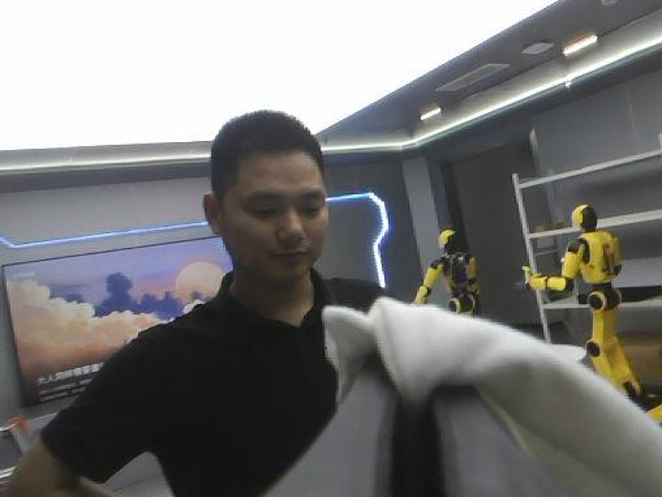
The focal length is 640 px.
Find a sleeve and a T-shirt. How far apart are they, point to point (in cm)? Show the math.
Sleeve: pixel (111, 423), depth ≈ 92.6 cm
T-shirt: pixel (222, 390), depth ≈ 94.8 cm
Offset across the image ≈ 15.5 cm
Depth offset = 94.8 - 92.6 = 2.2 cm
Straight-line distance = √(offset across the image² + depth offset²) = √(15.5² + 2.2²) = 15.7 cm
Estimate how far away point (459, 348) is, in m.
0.10
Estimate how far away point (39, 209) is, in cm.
543.2
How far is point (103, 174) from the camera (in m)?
5.81
